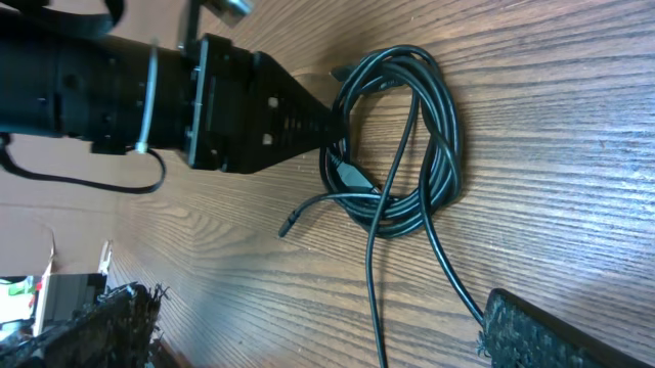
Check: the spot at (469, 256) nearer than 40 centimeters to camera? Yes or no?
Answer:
Yes.
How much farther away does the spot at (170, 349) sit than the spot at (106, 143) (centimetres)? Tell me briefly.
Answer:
About 29.5 centimeters.
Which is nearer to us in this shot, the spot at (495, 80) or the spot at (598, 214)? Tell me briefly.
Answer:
The spot at (598, 214) is closest.
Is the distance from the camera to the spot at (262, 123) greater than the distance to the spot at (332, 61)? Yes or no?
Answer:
No.
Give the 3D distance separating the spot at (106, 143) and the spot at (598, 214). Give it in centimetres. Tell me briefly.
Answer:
About 23.4 centimeters apart.
